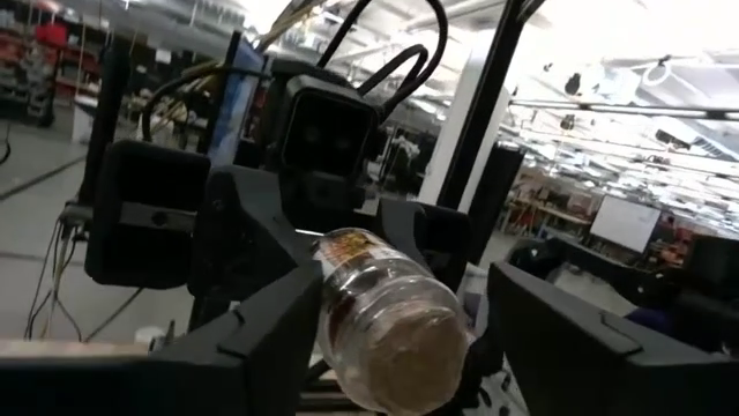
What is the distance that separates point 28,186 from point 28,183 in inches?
2.85

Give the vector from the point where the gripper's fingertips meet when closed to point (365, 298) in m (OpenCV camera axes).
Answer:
(-0.012, 0.002, -0.020)

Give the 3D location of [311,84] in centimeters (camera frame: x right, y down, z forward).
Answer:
(-3.0, -6.2, 18.3)

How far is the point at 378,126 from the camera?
0.205m

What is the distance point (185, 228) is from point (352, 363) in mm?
104

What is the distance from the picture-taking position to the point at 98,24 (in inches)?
164.85

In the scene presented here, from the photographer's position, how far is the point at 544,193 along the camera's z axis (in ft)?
16.169

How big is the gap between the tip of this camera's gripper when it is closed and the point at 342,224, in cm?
8.7

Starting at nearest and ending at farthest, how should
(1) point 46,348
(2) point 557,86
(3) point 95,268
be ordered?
(3) point 95,268
(1) point 46,348
(2) point 557,86

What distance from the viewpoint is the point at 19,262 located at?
7.257 feet

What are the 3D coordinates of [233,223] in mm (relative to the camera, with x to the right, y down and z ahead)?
(-51, 4, 138)

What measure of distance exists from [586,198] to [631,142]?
0.828 metres

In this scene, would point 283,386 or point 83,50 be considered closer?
point 283,386

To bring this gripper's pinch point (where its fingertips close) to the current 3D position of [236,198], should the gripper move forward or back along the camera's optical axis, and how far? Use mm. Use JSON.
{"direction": "forward", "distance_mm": 24}

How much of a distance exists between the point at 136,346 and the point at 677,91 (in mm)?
4385

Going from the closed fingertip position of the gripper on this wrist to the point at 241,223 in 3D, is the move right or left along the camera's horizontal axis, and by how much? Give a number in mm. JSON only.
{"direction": "left", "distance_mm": 56}

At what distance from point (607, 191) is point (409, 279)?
551.0cm

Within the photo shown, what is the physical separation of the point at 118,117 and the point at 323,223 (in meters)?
1.040

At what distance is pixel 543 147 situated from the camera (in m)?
4.876

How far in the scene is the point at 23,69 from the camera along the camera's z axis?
4164mm

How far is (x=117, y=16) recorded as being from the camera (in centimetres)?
418.8

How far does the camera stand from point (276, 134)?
0.192m

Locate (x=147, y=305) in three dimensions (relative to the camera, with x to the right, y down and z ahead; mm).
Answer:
(-1317, 549, 2166)

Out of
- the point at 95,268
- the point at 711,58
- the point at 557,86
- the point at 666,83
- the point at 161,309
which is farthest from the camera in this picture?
the point at 557,86

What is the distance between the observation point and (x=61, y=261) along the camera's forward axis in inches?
39.77

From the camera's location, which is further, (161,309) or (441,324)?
(161,309)

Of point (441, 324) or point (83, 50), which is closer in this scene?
point (441, 324)
